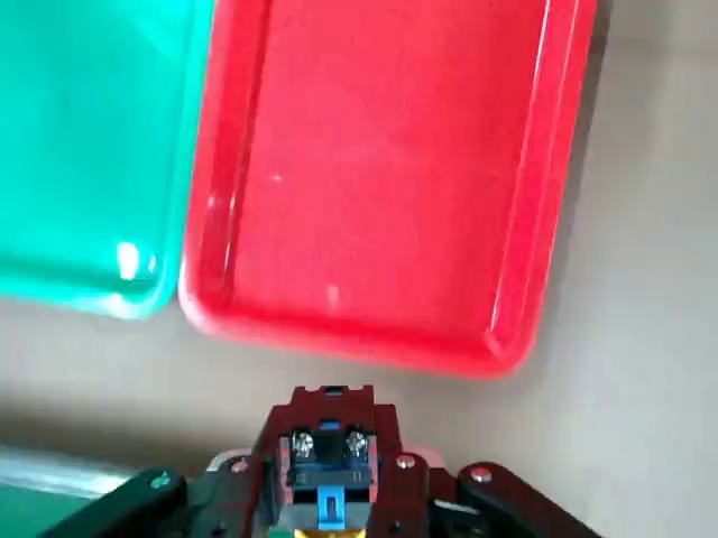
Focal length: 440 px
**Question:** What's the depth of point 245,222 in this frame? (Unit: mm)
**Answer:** I'd estimate 342 millimeters.

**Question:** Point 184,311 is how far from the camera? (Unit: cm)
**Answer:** Around 31.9 centimeters.

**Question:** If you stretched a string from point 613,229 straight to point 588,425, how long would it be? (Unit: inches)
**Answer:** Around 6.1 inches, point to point.

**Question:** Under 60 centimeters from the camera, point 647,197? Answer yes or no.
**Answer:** yes

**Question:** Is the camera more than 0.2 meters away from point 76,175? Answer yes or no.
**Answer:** yes

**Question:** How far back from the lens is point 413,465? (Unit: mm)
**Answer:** Looks like 105 millimeters.

